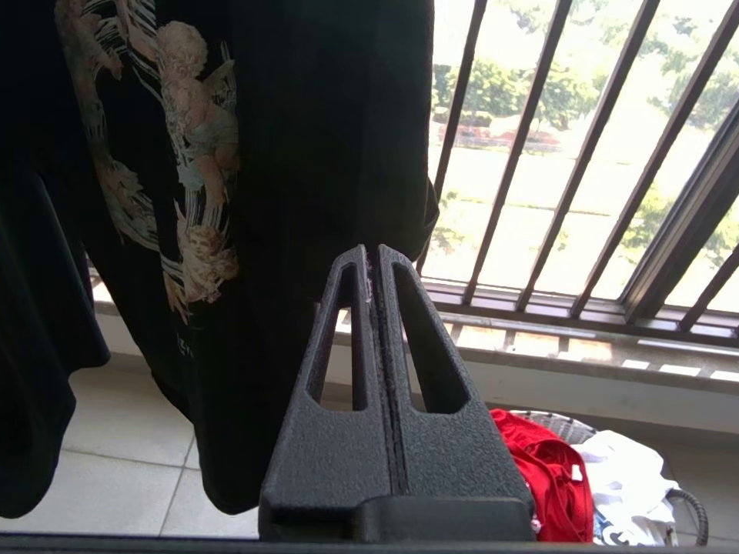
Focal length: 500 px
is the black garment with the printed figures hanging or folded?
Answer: hanging
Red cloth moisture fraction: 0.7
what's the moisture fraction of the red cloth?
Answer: 0.7
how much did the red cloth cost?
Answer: can't tell from the photo
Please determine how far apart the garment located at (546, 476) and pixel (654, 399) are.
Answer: Approximately 0.67 metres.
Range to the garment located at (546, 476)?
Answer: I'd estimate 0.81 metres.
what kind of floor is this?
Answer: light-coloured tiles
